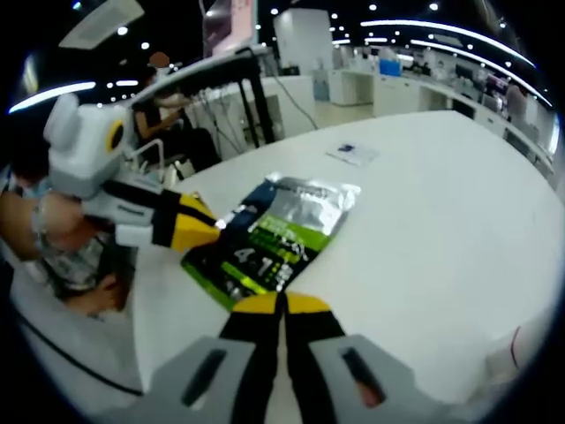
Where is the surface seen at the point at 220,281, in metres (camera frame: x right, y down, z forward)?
(-0.052, 0.058, 0.139)

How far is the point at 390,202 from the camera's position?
170 millimetres

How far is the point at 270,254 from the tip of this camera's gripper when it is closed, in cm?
3.5

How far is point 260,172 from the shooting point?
248mm

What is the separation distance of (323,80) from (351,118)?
132.2 centimetres

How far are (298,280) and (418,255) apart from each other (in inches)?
4.10

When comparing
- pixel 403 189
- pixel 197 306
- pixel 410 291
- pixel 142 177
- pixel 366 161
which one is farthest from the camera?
pixel 366 161

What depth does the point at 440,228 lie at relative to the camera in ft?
0.44

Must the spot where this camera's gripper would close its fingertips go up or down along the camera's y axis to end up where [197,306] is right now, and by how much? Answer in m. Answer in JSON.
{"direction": "down", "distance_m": 0.023}

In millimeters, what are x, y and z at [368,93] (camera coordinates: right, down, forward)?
(1539, -2116, 2566)

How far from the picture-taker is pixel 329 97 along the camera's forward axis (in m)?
2.99

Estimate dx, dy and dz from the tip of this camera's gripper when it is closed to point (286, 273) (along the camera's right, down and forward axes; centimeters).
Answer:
(-0.9, -0.9, 0.5)

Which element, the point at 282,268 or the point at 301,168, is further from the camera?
the point at 301,168

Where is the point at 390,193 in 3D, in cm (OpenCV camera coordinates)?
(12.0, -2.0, 18.0)

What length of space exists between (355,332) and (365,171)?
184 millimetres

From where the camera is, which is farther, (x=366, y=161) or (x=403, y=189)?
(x=366, y=161)

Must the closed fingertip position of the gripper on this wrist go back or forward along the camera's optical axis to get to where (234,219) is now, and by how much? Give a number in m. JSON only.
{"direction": "forward", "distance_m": 0.059}

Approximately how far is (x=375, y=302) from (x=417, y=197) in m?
0.13

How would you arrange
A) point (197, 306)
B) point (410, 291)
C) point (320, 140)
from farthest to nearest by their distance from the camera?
point (320, 140) → point (197, 306) → point (410, 291)

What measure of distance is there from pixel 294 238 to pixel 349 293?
63mm

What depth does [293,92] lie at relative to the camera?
1.53 meters

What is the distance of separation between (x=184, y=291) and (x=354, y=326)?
0.14 meters

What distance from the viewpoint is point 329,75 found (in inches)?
101.04

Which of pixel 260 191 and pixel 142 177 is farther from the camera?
pixel 260 191

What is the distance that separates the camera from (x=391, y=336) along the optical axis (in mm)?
86

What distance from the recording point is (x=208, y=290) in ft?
0.44

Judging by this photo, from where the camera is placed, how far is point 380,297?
108mm
